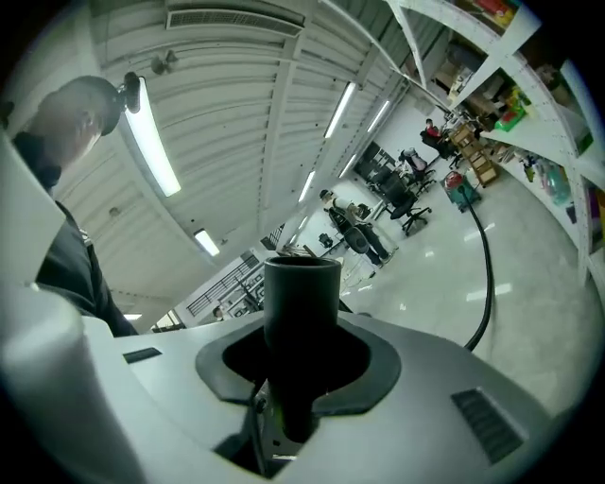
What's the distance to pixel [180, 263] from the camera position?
2.74 m
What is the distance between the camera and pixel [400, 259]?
1.92 m
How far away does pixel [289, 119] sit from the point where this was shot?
2.13 m
